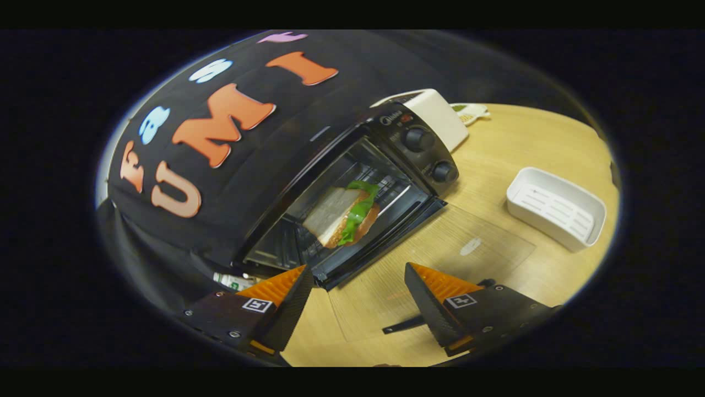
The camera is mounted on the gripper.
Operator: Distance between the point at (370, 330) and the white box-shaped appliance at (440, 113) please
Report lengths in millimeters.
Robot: 445 millimeters.
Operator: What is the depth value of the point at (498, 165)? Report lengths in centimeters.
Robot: 22.6 centimeters.
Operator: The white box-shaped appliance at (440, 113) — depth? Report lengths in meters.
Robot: 0.270 meters.
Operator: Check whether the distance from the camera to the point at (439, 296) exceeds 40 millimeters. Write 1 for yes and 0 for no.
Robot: 1
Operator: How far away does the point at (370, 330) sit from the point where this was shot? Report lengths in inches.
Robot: 8.4 inches.
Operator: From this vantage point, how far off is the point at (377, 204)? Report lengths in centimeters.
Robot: 26.9 centimeters.
